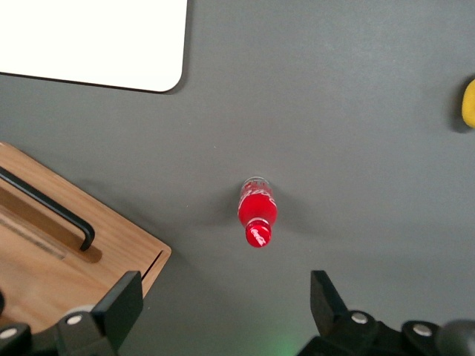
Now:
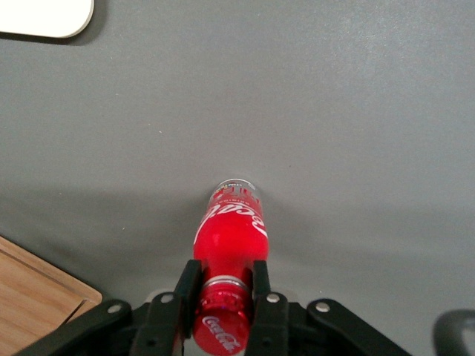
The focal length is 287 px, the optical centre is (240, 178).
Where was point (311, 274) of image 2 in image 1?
[303, 241]
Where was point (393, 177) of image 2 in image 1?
[357, 181]
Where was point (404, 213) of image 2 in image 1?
[363, 204]
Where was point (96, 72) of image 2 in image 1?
[178, 110]
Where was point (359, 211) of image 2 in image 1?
[335, 202]
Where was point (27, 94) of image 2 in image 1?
[135, 121]
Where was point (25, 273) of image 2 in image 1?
[130, 229]
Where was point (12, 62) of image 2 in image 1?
[129, 103]
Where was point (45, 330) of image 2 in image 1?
[149, 260]
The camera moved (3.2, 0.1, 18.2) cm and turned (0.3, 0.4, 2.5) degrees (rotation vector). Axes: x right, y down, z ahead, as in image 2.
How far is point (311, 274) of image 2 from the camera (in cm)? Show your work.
Same point in image 1: (303, 241)
Lens distortion: small
Without the rotation = (303, 241) rotated by (-0.3, -0.4, -2.5) degrees = (304, 240)
Parallax in y = 240 − 274 = -34 px
Pixels from centre = 240 − 178 = 62 px
Depth = (focal length × move down − pixels from centre × move ahead) / parallax = (287 × 0.1 − 62 × 18.2) / (-34) = (28.7 − 1128.4) / (-34) = -1099.7 / (-34) = 32.3 cm
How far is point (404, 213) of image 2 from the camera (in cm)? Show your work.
Same point in image 1: (363, 204)
Lens distortion: small
Without the rotation = (363, 204) rotated by (-0.3, -0.4, -2.5) degrees = (362, 200)
Parallax in x = 362 − 404 = -42 px
Pixels from centre = 362 − 240 = 122 px
Depth = (focal length × move right − pixels from centre × move ahead) / parallax = (287 × 3.2 − 122 × 18.2) / (-42) = (918.4 − 2220.4) / (-42) = -1302 / (-42) = 31.0 cm
